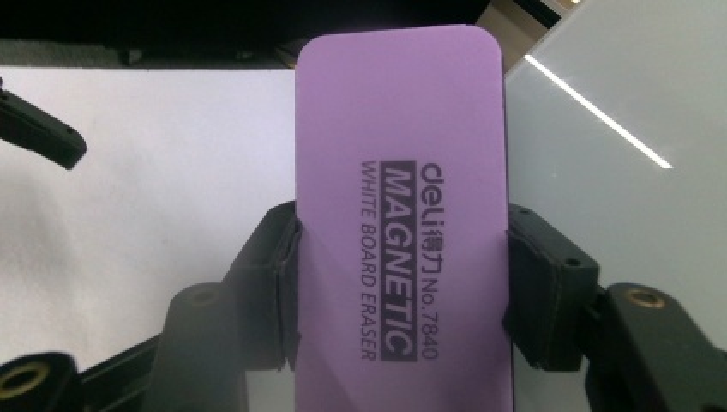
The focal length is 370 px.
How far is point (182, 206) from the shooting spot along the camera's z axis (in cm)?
27.2

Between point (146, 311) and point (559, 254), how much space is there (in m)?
0.228

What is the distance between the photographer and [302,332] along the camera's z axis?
90 mm

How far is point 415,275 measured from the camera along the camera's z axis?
0.286ft

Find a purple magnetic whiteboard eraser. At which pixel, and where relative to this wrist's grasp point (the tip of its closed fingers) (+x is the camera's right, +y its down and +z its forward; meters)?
(398, 213), offset (0.000, -0.007, -0.024)

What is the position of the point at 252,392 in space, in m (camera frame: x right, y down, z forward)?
(-0.063, 0.108, 0.215)

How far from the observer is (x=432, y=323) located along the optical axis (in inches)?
3.41

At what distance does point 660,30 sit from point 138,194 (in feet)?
0.958

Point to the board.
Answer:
(626, 145)

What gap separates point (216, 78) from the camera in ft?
1.242

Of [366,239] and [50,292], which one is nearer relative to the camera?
[366,239]

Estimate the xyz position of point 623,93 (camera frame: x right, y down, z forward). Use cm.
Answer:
(6.4, -2.8, 9.1)

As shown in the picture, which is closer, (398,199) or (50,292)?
(398,199)

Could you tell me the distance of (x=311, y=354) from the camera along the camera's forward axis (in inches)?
3.54

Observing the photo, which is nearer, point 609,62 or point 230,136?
point 609,62

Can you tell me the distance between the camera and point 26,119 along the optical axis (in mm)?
181

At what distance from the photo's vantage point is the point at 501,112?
8.6 cm

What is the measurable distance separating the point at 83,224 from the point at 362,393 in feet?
0.769

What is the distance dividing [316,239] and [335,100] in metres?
0.034
